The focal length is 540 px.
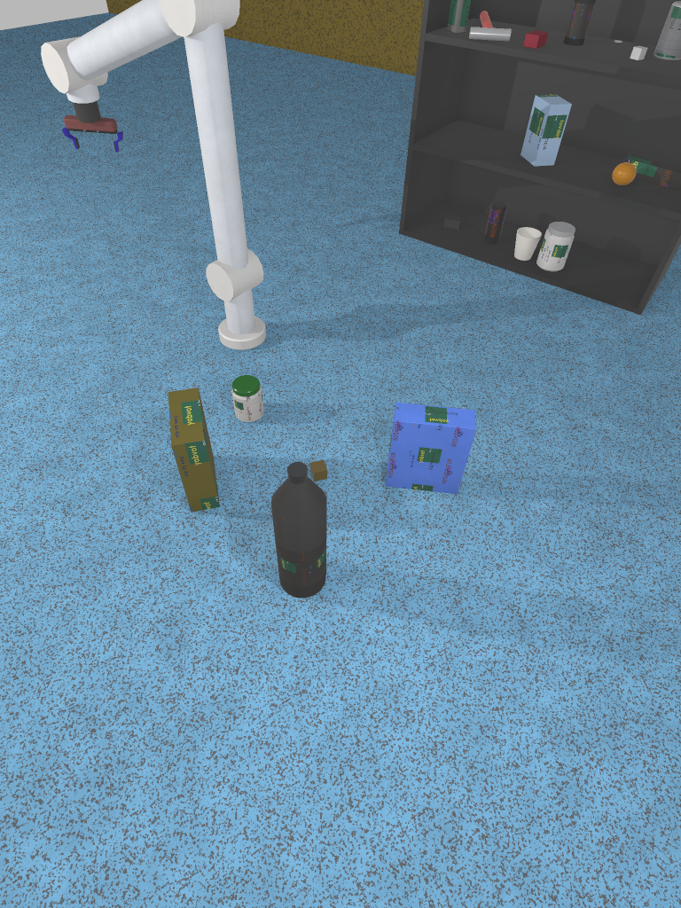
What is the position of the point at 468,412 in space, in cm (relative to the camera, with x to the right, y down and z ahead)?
(25.0, -8.0, 106.0)

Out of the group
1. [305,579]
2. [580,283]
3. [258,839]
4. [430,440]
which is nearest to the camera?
[258,839]

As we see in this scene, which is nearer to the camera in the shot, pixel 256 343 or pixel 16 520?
pixel 16 520

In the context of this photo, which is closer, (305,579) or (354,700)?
(354,700)

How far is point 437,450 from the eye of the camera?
3.559ft

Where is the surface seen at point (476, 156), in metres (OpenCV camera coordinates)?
(0.426, -0.932, 1.704)

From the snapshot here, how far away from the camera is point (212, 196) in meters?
1.227

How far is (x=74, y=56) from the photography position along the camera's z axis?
4.074 ft

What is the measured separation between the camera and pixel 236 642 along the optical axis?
3.089 feet

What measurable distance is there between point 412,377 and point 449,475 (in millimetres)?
395

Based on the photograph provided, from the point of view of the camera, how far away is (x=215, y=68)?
1.048 metres

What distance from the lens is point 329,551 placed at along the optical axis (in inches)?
42.16

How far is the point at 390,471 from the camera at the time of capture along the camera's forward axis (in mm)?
1147

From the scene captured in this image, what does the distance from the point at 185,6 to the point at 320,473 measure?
0.888m

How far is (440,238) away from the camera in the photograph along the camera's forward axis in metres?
1.941

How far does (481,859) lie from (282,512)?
55.2 centimetres

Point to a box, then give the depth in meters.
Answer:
(192, 449), 0.996 meters

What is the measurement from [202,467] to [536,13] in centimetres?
170.2
